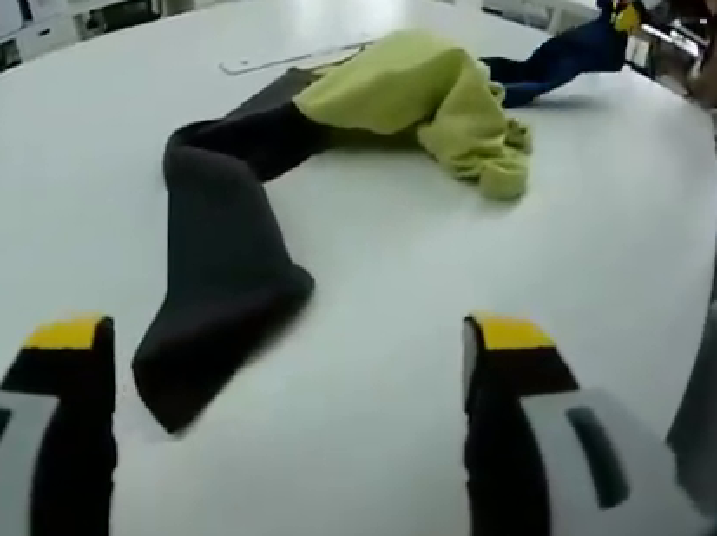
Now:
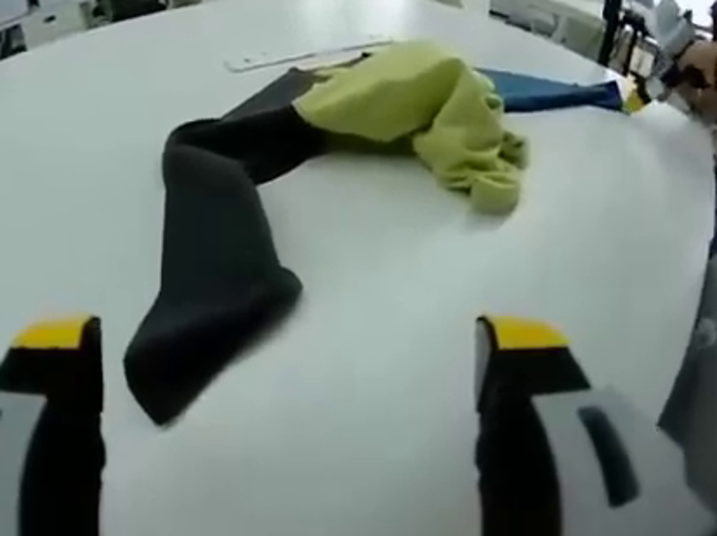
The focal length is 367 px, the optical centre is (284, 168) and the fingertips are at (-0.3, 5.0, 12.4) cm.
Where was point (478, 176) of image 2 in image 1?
[486, 163]
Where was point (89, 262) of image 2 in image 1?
[93, 266]
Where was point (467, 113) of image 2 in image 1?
[471, 102]
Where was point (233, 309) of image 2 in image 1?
[245, 308]
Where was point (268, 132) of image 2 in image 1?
[270, 130]
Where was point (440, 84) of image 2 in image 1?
[441, 73]
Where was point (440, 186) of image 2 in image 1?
[447, 176]
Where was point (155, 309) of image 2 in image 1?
[163, 312]
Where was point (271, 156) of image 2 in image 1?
[275, 154]
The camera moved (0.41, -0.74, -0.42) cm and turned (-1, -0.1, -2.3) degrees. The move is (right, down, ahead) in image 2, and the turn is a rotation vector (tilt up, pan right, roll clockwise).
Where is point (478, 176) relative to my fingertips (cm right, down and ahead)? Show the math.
Same point in image 1: (486, 163)
Lens distortion: too large to triangulate
Estimated depth ≈ 25.1 cm
Right of the camera ≈ 14.8 cm
Down from the camera ≈ 0.6 cm
Offset = (right, down, depth) − fingertips = (14.8, 0.6, 25.1) − (-0.3, 5.0, 12.4) = (15.1, -4.4, 12.7) cm
Between the fingers? no
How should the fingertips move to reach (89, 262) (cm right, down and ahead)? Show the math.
Same point in image 1: (93, 266)
Lens distortion: large, but it mostly cancels out here
With the camera's turn undone = (93, 266) rotated by (1, 0.1, 2.3) degrees = (91, 251)
Parallax in y = 251 − 262 = -11 px
Pixels from centre = 251 − 168 = 83 px
Depth = (focal length × move down − pixels from centre × move ahead) / parallax = (367 × (-0.74) − 83 × (-0.42)) / (-11) = (-271.58 − (-34.86)) / (-11) = -236.72 / (-11) = 21.5 cm
Right of the camera ≈ -13.1 cm
Down from the camera ≈ 6.3 cm
Offset = (right, down, depth) − fingertips = (-13.1, 6.3, 21.5) − (-0.3, 5.0, 12.4) = (-12.8, 1.3, 9.1) cm
Between the fingers? no
